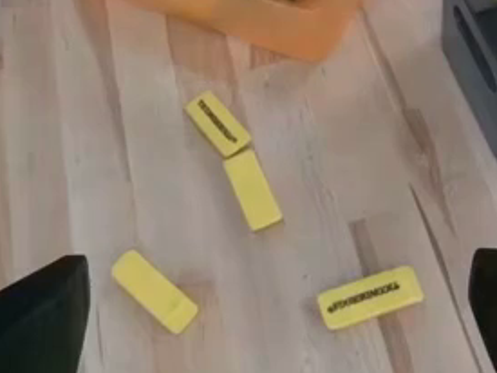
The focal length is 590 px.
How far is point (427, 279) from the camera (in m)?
0.341
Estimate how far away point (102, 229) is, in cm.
39.0
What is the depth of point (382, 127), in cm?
38.3
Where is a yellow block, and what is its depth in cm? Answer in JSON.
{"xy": [138, 277], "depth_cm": 36.2}
